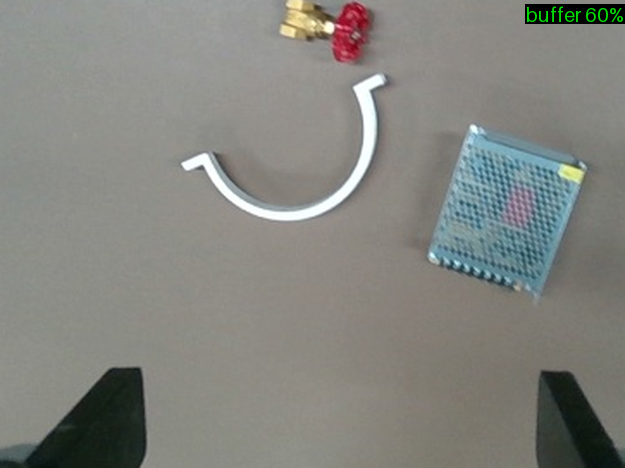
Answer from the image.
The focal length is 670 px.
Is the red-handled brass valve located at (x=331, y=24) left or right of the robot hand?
Left.

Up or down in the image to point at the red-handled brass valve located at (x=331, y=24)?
Up.

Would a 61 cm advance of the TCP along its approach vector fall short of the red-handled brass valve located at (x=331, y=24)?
Nope.

